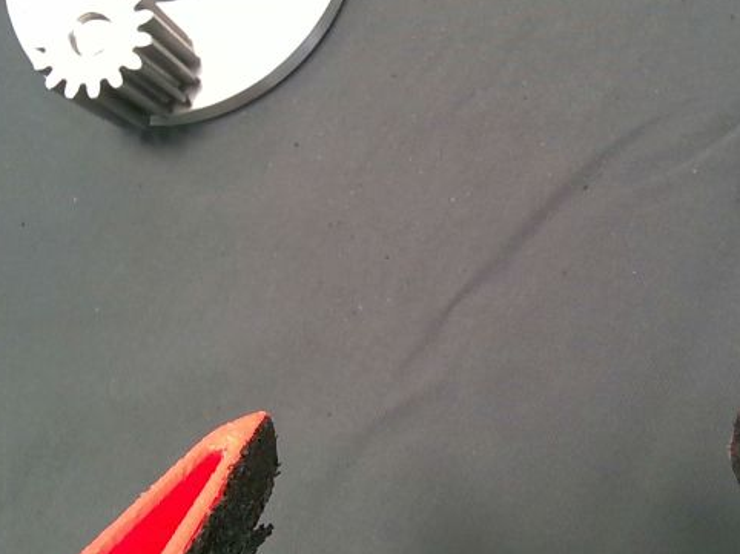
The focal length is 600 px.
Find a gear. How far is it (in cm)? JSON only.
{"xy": [115, 57], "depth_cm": 18.0}
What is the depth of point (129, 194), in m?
0.208
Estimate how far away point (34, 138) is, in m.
0.215
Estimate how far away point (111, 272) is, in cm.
20.4
